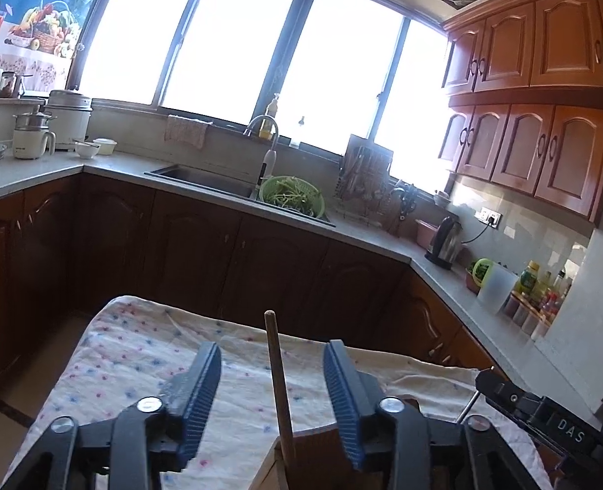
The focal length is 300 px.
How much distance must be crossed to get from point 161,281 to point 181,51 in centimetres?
142.0

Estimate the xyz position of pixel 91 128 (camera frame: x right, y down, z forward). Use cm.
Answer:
(-121.8, -73.1, 140.0)

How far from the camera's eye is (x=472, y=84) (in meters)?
1.222

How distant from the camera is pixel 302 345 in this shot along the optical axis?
0.459 metres

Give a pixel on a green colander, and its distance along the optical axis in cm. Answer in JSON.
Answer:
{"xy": [291, 196], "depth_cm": 136.9}

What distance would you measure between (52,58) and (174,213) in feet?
4.562

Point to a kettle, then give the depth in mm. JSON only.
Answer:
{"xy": [443, 242], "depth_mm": 1286}

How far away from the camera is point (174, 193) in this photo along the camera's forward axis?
1.055m

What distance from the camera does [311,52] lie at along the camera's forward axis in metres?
1.593

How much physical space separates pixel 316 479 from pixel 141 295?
1232 millimetres

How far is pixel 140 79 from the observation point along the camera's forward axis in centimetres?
151.6

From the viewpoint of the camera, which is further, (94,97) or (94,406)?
(94,97)

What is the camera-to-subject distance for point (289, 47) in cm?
156.2

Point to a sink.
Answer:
[205,178]

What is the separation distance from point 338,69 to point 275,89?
1.349ft

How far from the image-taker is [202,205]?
1082mm

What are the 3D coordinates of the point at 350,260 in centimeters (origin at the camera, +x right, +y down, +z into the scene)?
(19.5, 5.9, 121.5)

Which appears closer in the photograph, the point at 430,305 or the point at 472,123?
the point at 430,305

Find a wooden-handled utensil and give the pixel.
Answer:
[278, 391]

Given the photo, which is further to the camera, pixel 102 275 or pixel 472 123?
pixel 472 123

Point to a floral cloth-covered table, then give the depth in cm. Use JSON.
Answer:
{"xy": [126, 356], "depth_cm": 32.2}

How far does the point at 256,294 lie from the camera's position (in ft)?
4.037
